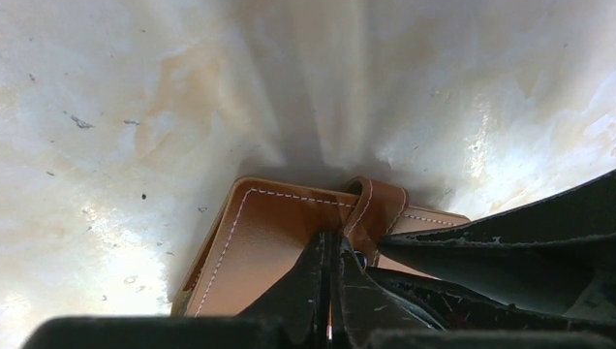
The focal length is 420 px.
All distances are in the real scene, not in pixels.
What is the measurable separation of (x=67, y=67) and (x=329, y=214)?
0.284 feet

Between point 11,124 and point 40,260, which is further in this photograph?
point 40,260

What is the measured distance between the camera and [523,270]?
4.06 inches

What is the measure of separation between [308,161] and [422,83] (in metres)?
0.045

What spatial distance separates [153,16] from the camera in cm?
9.6

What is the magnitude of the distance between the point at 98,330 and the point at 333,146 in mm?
112

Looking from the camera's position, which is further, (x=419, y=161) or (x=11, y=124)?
(x=419, y=161)

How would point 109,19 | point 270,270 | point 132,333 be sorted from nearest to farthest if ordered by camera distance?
point 132,333, point 109,19, point 270,270

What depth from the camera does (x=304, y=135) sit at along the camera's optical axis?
132 millimetres

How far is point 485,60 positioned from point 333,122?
0.055 meters

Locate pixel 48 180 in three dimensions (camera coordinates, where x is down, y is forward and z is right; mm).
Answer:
(2, 114, -69)

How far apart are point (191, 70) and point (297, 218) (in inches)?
2.32

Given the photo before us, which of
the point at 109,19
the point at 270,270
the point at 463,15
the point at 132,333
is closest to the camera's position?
the point at 132,333

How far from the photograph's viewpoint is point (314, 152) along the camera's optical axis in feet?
0.455

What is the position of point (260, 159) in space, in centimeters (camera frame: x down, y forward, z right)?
(-0.5, 13.3, -1.5)

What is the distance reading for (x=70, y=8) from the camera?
0.294 ft

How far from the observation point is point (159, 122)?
11.4 cm

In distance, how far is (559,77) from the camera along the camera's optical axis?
153 mm

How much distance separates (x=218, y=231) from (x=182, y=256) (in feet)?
0.087

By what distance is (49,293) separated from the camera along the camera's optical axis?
142mm

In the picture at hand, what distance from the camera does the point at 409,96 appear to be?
13.6 centimetres

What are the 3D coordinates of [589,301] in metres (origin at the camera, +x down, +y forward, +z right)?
(0.031, 0.097, 0.069)

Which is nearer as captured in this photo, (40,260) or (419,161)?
(40,260)
